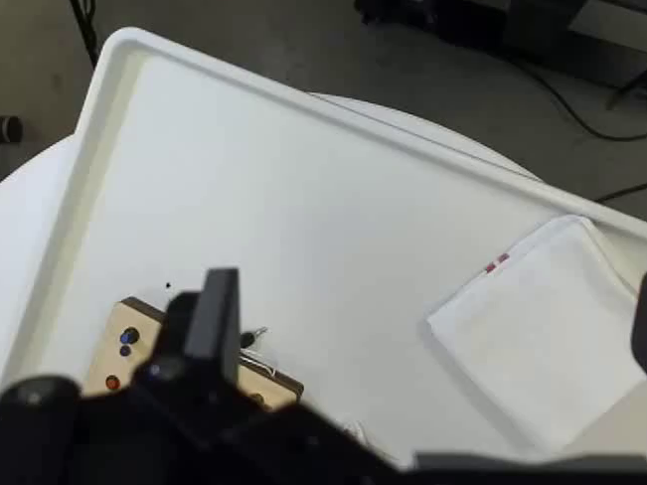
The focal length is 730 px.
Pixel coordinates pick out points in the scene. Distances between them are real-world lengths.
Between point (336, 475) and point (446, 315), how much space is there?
55.9 cm

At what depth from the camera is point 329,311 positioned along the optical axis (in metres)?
0.682

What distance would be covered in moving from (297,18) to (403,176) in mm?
926

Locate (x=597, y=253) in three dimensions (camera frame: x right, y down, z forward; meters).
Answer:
(0.216, 0.009, 0.585)

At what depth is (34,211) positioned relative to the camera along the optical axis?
29.82 inches

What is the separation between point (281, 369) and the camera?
0.698 metres

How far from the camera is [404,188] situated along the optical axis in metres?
0.653

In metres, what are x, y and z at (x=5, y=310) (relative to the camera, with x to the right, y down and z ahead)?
(-0.342, 0.073, 0.775)

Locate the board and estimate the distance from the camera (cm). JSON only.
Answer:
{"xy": [107, 362], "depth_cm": 71.1}

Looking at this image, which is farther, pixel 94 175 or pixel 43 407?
pixel 94 175

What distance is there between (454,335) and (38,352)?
427 mm

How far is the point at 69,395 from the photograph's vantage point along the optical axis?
0.107 m

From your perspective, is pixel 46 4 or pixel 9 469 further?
pixel 46 4

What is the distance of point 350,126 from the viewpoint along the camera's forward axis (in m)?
0.652

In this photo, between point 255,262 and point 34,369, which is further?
point 34,369

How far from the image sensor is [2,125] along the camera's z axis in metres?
1.656

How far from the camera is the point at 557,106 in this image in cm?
138.3

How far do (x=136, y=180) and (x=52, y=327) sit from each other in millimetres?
181
